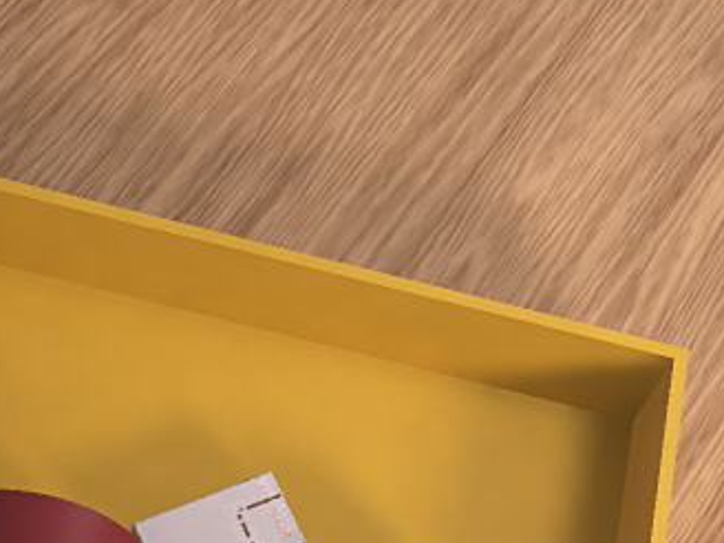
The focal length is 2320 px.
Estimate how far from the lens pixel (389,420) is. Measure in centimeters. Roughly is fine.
115

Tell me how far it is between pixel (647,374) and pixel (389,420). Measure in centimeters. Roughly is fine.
13

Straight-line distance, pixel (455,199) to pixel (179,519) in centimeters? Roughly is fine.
25

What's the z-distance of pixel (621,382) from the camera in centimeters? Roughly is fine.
114

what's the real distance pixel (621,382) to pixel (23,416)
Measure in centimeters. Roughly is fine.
29

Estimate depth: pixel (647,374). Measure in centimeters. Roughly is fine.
113

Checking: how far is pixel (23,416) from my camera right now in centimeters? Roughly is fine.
112

